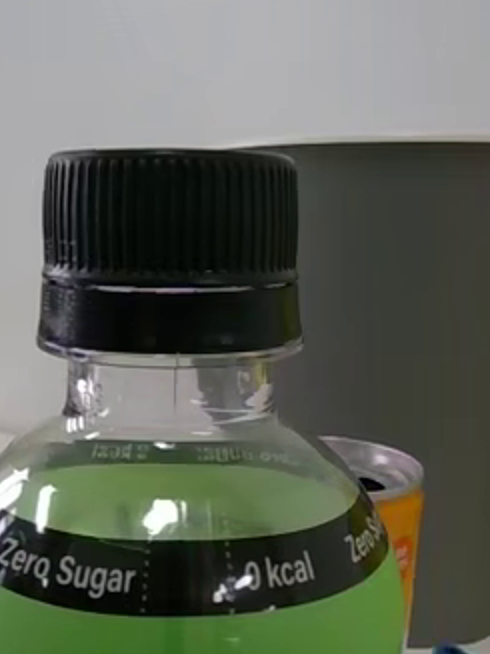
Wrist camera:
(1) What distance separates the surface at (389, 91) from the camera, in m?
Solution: Estimated at 0.490 metres.
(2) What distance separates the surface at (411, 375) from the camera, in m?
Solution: Estimated at 0.335 metres.
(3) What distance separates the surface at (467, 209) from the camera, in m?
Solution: Estimated at 0.318 metres.
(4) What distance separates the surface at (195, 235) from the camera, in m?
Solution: Estimated at 0.103 metres.
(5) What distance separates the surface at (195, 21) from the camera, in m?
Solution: Estimated at 0.542 metres.
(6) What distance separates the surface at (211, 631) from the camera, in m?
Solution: Estimated at 0.090 metres.
